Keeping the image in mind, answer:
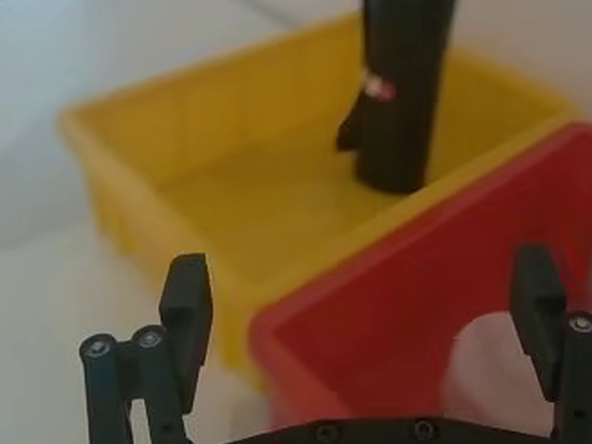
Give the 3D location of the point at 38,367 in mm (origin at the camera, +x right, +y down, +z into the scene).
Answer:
(-115, 65, 334)

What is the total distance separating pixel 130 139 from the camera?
0.40m

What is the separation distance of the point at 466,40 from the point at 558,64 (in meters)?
0.07

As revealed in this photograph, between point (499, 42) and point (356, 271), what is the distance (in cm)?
24.5

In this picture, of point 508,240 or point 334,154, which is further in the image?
point 334,154

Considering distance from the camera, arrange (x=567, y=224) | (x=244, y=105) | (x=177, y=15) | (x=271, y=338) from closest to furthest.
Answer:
1. (x=271, y=338)
2. (x=567, y=224)
3. (x=244, y=105)
4. (x=177, y=15)

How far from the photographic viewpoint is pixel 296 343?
0.28 m

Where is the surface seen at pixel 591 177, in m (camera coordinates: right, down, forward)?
(0.160, -0.024, 0.379)

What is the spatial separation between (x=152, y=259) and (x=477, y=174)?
0.530 ft

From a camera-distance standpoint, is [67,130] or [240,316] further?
[67,130]

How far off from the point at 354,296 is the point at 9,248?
203mm

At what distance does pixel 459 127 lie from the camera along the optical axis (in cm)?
45.0

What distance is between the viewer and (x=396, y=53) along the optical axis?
0.37m

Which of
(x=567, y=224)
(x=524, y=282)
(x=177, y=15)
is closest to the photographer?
(x=524, y=282)

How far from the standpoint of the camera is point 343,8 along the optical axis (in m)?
0.57

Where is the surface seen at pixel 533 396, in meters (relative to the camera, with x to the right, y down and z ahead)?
(0.075, 0.055, 0.230)

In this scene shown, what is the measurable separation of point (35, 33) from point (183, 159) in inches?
9.35

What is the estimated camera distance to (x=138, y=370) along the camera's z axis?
0.493 ft

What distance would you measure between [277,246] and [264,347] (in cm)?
14.0

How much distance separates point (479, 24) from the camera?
465 mm

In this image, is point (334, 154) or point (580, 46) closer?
point (580, 46)

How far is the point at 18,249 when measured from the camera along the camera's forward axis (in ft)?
1.28

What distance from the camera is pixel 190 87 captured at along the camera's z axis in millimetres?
408
